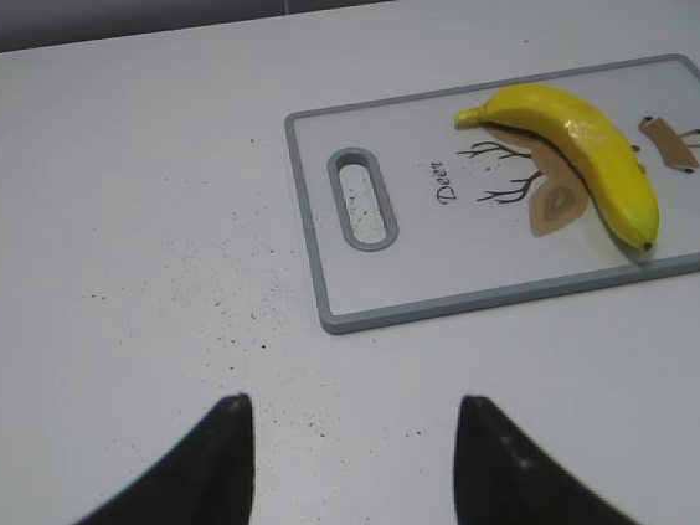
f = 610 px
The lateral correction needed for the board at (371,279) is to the right.
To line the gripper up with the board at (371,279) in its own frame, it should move 15 millimeters to the right and 74 millimeters down.
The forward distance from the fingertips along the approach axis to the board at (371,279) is 292 millimeters.
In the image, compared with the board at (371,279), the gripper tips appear lower.
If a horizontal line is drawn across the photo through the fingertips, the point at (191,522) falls below it.
